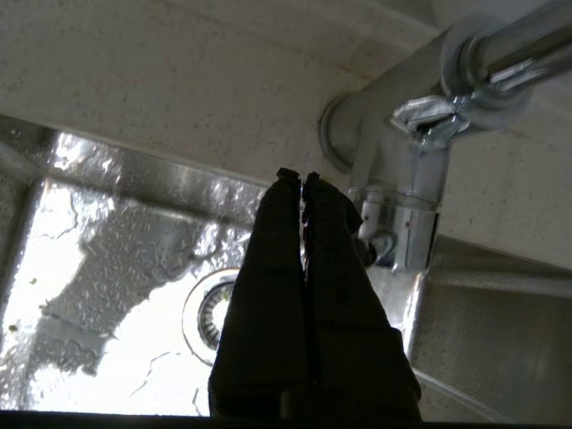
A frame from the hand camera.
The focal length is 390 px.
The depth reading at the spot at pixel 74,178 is 38.1 cm.
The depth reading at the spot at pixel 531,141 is 29.9 cm.
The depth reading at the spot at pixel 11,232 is 34.3 cm.
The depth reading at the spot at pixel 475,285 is 43.8 cm.
